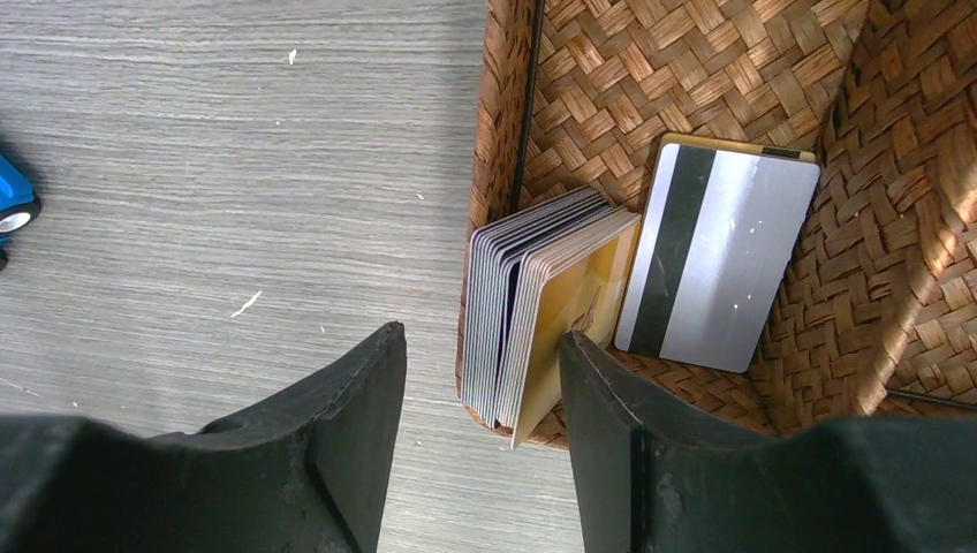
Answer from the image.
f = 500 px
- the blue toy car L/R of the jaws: left
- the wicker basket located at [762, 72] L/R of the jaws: right
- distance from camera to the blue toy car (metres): 0.236
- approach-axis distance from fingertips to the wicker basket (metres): 0.082
